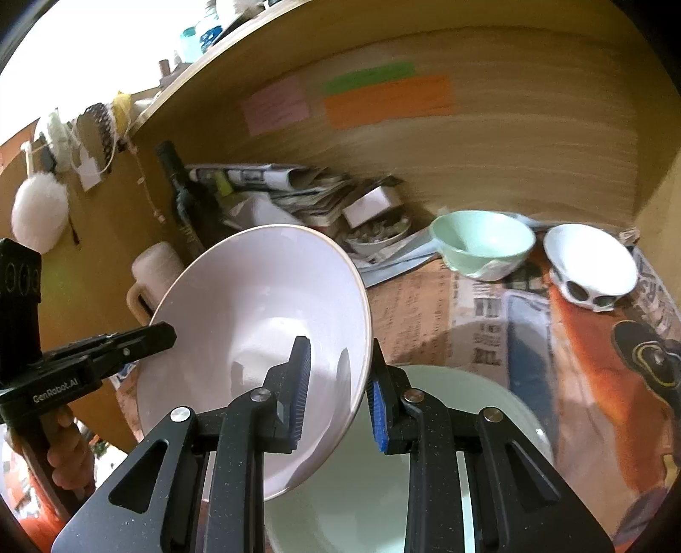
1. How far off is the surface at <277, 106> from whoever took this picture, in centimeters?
about 39.2cm
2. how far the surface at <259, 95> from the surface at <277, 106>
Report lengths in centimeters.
about 4.8cm
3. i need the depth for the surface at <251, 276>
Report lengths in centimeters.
about 17.6cm
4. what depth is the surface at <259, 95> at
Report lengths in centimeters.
about 38.5cm
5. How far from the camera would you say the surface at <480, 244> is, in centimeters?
about 34.4cm
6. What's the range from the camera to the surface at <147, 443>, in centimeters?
about 5.1cm
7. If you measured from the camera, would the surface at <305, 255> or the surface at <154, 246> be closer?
the surface at <305, 255>
